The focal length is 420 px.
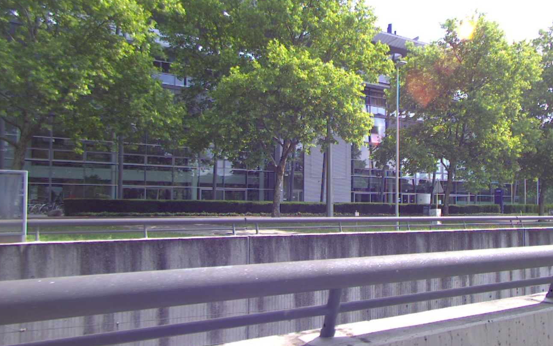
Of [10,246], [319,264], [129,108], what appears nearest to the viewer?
[10,246]

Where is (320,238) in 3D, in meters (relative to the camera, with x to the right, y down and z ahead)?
(1.14, 1.63, 10.75)

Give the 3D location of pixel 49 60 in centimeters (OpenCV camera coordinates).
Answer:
(-90, -43, 182)

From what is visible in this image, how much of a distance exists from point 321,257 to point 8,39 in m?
9.62

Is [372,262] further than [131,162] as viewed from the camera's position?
No

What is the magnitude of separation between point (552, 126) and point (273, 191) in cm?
2928

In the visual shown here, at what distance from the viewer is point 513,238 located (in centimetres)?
1385

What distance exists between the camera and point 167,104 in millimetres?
20043

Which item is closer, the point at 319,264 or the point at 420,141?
the point at 319,264

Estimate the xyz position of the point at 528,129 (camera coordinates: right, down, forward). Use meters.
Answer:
(19.31, -3.24, 30.41)

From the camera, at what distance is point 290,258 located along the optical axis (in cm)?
1044

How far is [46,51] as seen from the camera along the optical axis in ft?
5.92

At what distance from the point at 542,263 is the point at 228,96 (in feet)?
51.2

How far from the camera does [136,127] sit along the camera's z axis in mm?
19320

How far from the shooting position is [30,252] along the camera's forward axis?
8301 millimetres

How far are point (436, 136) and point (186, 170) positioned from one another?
30619 millimetres

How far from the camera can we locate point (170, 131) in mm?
19529

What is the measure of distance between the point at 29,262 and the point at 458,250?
11.3 meters

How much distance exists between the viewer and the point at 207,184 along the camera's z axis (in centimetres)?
4522

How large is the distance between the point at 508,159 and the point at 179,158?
3158 centimetres

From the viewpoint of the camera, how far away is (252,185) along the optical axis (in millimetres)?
47225

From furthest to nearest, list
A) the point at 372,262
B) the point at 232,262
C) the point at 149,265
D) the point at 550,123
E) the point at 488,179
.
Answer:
1. the point at 550,123
2. the point at 488,179
3. the point at 372,262
4. the point at 232,262
5. the point at 149,265

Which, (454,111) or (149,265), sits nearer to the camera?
(149,265)
